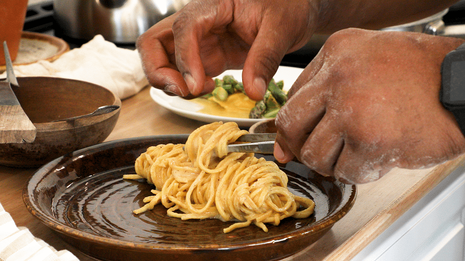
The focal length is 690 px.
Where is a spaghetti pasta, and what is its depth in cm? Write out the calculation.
Location: (217, 181)
Endpoints: (136, 160), (313, 205)
Size in pixels = sqrt((313 - 136)^2 + (205 - 160)^2) = 183 px
Physical size: about 16.5 cm
Distance from the camera = focal length * physical size / size in pixels = 690 * 16.5 / 183 = 62.2 cm
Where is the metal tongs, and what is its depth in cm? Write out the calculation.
Location: (254, 143)
Endpoints: (227, 147), (274, 141)
Size in pixels = sqrt((274 - 227)^2 + (147 - 141)^2) = 47 px
Physical size: about 4.0 cm
Distance from the camera = focal length * physical size / size in pixels = 690 * 4.0 / 47 = 58.7 cm
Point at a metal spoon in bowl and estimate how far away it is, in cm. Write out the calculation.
Location: (94, 113)
Endpoints: (50, 122), (119, 106)
Size in pixels = sqrt((119 - 50)^2 + (122 - 106)^2) = 71 px
Physical size: about 6.7 cm
Distance from the camera = focal length * physical size / size in pixels = 690 * 6.7 / 71 = 65.1 cm
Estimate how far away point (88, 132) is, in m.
0.647
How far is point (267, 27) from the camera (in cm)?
61.5
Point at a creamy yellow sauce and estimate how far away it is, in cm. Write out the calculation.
Location: (227, 106)
Endpoints: (192, 100), (254, 106)
Size in pixels = sqrt((254 - 192)^2 + (106 - 100)^2) = 62 px
Physical size: about 7.5 cm
Distance from the camera = focal length * physical size / size in pixels = 690 * 7.5 / 62 = 83.5 cm
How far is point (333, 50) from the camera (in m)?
0.497
